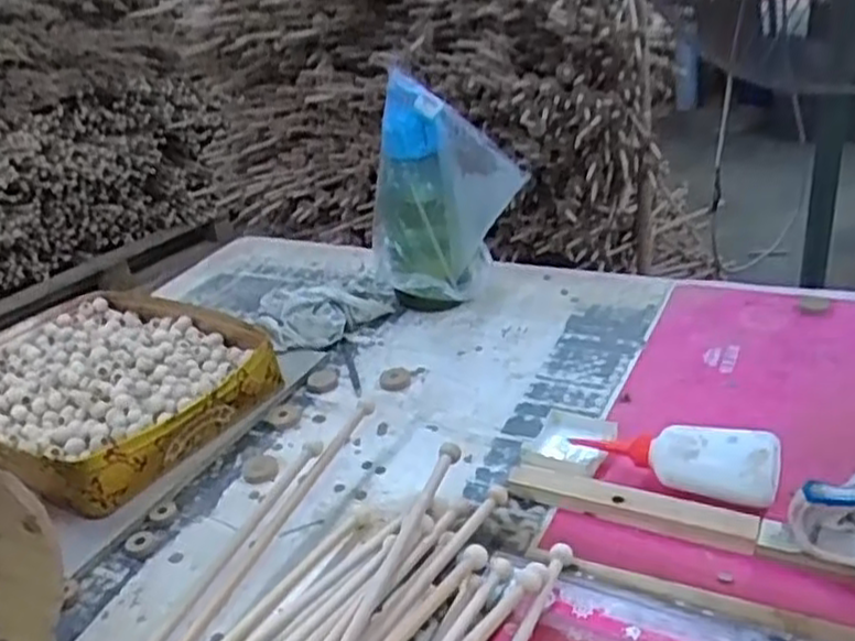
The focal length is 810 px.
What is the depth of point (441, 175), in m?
0.99
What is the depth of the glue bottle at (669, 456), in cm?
71.2
